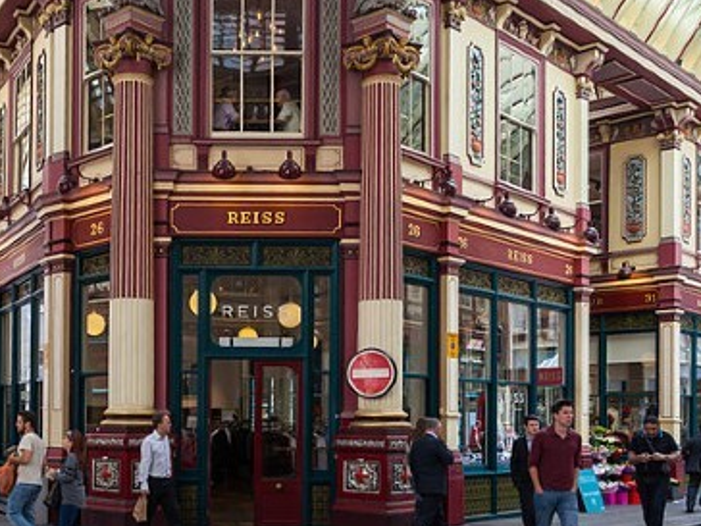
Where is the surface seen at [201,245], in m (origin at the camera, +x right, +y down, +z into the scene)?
(-1.94, -0.23, 16.16)

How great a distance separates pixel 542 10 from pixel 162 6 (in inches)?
267

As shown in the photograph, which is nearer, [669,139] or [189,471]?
[189,471]

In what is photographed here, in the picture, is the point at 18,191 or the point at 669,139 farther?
the point at 669,139

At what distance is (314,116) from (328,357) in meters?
3.15

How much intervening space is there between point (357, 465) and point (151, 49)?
587cm

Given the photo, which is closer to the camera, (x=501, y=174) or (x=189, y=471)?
(x=189, y=471)

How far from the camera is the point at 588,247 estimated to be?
72.0 feet

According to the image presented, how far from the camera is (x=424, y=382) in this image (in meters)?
17.8

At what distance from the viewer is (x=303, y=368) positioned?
1615 centimetres

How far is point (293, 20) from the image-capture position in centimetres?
1650

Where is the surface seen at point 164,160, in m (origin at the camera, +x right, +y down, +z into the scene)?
(-2.40, -1.32, 15.97)

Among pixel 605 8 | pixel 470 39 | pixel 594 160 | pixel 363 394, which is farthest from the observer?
pixel 594 160

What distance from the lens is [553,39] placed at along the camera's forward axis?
825 inches

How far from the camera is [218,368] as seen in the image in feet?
53.1

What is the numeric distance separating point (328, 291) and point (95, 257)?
3241 millimetres

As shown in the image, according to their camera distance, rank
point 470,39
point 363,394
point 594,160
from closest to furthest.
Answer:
point 363,394 < point 470,39 < point 594,160

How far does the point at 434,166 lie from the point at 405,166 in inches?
28.7

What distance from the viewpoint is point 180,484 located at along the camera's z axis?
1578 centimetres

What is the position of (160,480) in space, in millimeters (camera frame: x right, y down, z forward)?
(-2148, 2473, 13990)

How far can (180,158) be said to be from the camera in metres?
16.1

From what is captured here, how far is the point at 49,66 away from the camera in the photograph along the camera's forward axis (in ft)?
58.1

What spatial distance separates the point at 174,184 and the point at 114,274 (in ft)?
4.59
